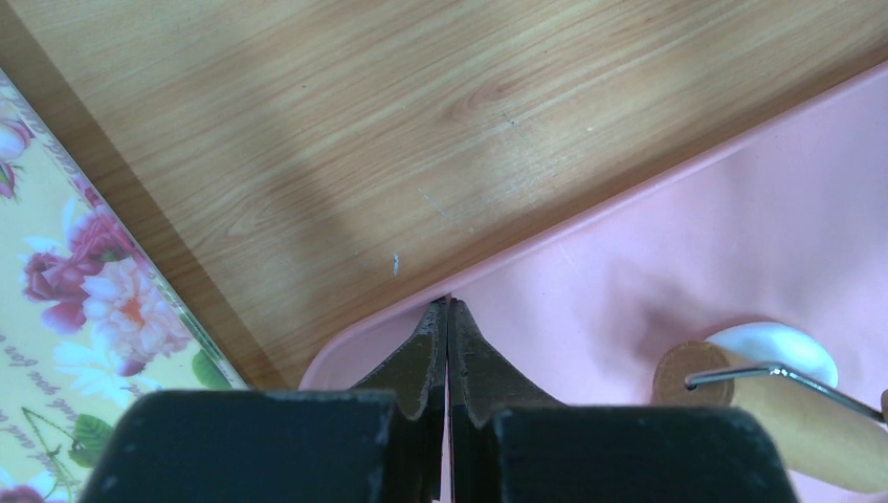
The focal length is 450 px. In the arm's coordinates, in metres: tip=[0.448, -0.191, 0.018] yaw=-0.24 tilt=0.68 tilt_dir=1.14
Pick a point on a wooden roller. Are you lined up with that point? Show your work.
Wooden roller: pixel (830, 442)
Where the gripper would land if lowered straight down: (446, 303)
Gap right in the picture ≈ 0.118 m
Gap up in the picture ≈ -0.038 m
Picture right, in the arm's axes = (cos(yaw), sin(yaw)) = (cos(-0.24), sin(-0.24)) = (0.971, -0.238)
Picture up, in the arm's axes = (-sin(yaw), cos(yaw)) = (0.238, 0.971)
Move = gap right * picture right + gap up * picture up = 0.118 * (0.971, -0.238) + (-0.038) * (0.238, 0.971) = (0.106, -0.065) m
New position = tip + move = (0.448, -0.191) + (0.106, -0.065) = (0.554, -0.256) m
Length of the move = sqrt(0.106^2 + (-0.065)^2) = 0.124 m
Lined up (within 0.02 m)? 0.124 >= 0.02, so no
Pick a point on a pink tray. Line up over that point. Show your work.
Pink tray: pixel (745, 240)
Where the gripper would land if lowered straight down: (446, 303)
Gap right in the picture ≈ 0.112 m
Gap up in the picture ≈ 0.020 m
Picture right, in the arm's axes = (cos(yaw), sin(yaw)) = (cos(-0.24), sin(-0.24)) = (0.971, -0.238)
Picture up, in the arm's axes = (-sin(yaw), cos(yaw)) = (0.238, 0.971)
Move = gap right * picture right + gap up * picture up = 0.112 * (0.971, -0.238) + 0.020 * (0.238, 0.971) = (0.114, -0.007) m
New position = tip + move = (0.448, -0.191) + (0.114, -0.007) = (0.562, -0.198) m
Length of the move = sqrt(0.114^2 + (-0.007)^2) = 0.114 m
Lined up before the move (within 0.02 m)? 0.114 >= 0.02, so no
